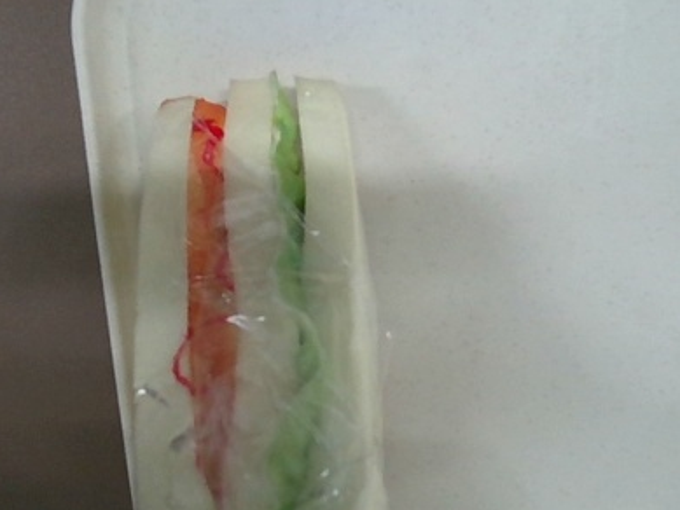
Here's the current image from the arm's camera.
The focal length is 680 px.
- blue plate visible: Nope
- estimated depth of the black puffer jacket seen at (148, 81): Not in frame
